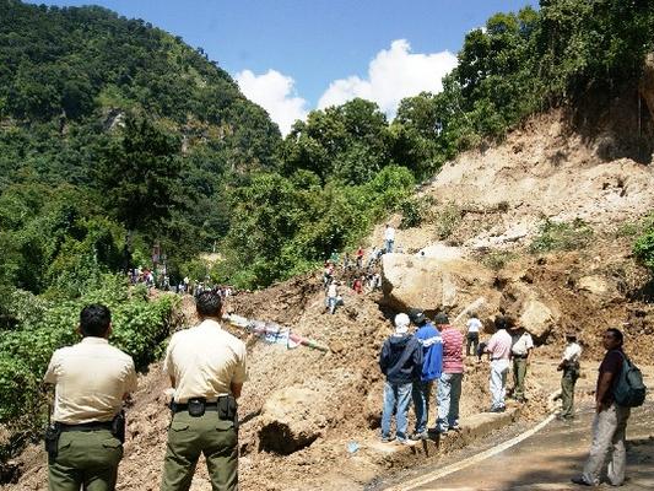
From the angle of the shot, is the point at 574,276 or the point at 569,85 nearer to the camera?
the point at 574,276

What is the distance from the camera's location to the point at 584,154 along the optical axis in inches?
963

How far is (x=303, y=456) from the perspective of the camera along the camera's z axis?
8.37m

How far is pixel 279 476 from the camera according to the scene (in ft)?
25.7

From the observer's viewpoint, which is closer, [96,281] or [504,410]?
[504,410]

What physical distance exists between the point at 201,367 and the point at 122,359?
0.47 metres

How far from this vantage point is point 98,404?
3757 mm

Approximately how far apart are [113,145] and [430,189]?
15.6 m

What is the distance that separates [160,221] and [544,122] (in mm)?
19202

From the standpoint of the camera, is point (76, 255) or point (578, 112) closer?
point (578, 112)

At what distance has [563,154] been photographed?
25.2 m

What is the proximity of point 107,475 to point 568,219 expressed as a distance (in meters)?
19.2

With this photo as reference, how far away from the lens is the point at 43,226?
40.0m

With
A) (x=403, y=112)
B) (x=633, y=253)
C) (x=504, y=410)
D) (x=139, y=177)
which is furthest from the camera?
(x=403, y=112)

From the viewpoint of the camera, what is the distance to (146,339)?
60.4ft

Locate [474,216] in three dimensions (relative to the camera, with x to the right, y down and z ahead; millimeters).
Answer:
(5662, -1108, 24698)

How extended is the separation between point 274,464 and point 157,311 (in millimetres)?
11251

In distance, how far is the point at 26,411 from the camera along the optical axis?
1500 cm

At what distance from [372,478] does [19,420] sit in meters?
11.2

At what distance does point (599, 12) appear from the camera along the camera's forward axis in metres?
22.8

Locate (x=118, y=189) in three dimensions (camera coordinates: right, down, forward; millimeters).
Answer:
(-9898, -2651, 30810)

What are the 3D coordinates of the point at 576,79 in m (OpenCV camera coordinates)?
(9.75, -6.50, 25.06)

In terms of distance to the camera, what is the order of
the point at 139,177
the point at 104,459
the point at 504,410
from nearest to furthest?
the point at 104,459
the point at 504,410
the point at 139,177
